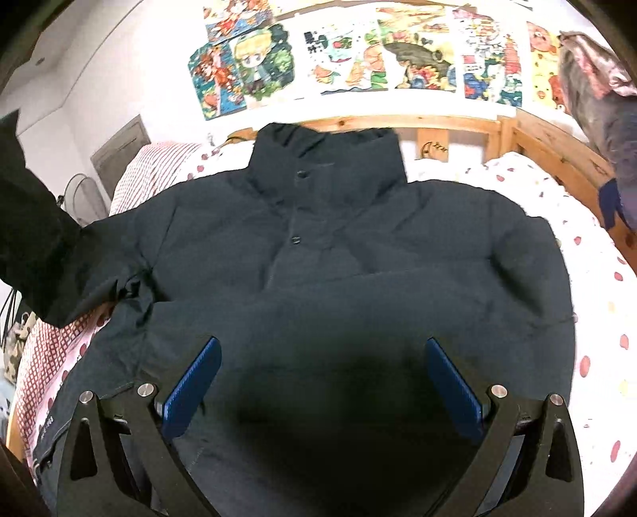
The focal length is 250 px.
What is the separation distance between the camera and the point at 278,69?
2.246ft

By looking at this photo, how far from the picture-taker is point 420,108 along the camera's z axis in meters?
0.679

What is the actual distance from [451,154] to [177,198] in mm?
856

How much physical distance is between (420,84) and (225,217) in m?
0.804

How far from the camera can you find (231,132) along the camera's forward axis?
925mm

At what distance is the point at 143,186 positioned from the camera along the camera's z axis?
0.334 m

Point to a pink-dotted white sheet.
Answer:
(589,302)

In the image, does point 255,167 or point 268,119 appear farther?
point 268,119

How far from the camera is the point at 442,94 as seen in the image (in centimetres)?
61.4

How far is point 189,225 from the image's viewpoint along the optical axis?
10.43 inches

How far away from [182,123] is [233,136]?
359mm

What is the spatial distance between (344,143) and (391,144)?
0.057 m

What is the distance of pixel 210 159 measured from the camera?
14.32 inches

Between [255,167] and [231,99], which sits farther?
[231,99]

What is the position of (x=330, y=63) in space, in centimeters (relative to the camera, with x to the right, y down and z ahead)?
(2.8, -71.9, 63.8)

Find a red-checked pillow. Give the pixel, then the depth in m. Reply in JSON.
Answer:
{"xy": [147, 171], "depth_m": 0.347}

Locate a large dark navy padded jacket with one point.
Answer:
[339,255]

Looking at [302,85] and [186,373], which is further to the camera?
[302,85]

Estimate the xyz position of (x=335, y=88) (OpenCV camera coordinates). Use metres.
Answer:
(0.047, -0.647, 0.709)

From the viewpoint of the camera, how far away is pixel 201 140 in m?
0.976
